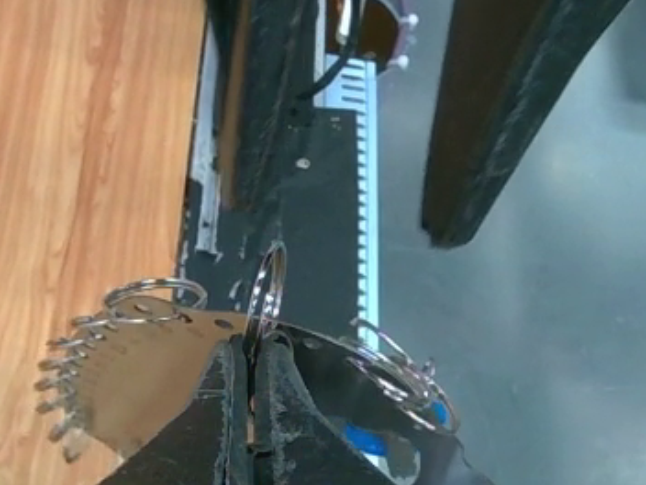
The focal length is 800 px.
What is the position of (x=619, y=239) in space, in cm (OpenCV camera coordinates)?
(21.2, -0.2, 59.2)

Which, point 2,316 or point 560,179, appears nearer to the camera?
point 2,316

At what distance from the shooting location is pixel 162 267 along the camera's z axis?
0.497 m

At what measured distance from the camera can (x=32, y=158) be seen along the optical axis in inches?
19.96

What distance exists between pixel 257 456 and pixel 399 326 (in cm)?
42.8

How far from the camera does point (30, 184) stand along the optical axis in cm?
50.0

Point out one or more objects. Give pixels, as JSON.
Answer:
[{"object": "band", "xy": [144, 370]}]

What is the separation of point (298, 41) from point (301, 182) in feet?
1.405

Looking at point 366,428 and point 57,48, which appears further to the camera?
point 57,48

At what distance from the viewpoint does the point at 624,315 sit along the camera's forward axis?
56.4 centimetres

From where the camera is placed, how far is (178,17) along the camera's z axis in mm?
589

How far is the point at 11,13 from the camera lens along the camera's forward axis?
55.4 cm

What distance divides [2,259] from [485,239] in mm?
322

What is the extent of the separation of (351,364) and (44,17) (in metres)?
0.491

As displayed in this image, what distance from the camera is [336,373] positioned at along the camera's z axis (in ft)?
0.507

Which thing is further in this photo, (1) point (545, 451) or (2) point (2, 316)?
(1) point (545, 451)

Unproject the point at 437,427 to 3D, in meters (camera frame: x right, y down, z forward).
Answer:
(0.024, 0.039, 0.171)

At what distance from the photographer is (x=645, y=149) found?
638 millimetres
